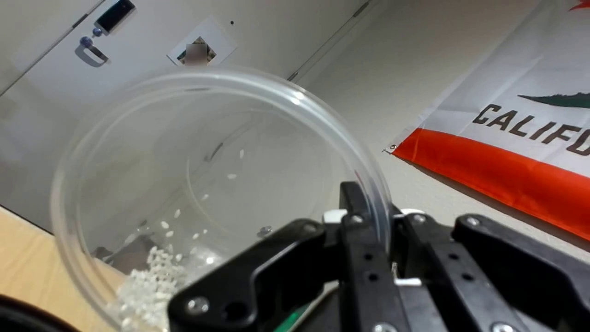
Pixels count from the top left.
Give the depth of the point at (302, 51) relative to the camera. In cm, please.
236.8 cm
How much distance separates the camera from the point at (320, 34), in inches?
92.7 in
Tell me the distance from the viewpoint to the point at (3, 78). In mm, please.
1698 mm
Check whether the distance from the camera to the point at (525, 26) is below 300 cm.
yep
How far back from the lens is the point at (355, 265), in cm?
9.7 cm
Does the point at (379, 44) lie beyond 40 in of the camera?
yep
